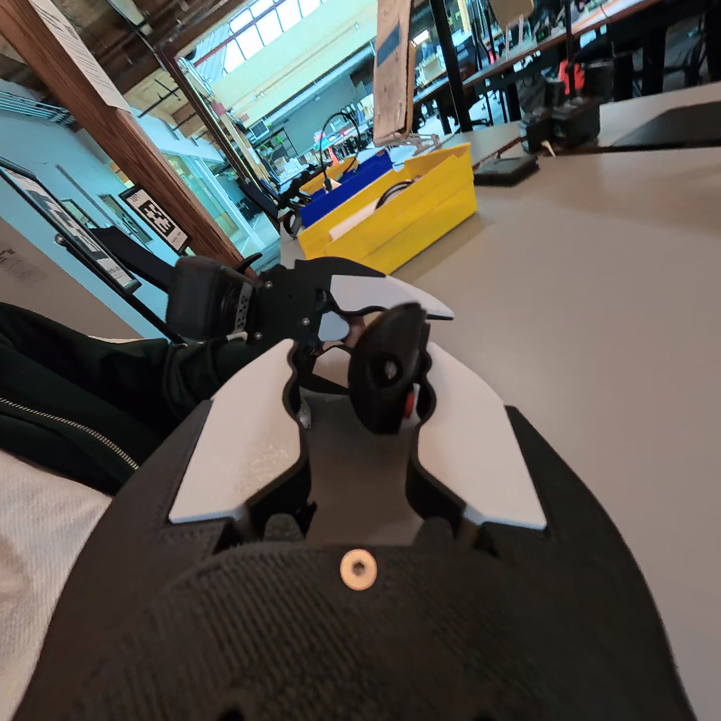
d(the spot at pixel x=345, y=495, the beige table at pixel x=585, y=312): 26.1 cm
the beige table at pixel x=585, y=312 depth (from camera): 26.6 cm
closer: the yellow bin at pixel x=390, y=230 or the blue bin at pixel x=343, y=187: the yellow bin
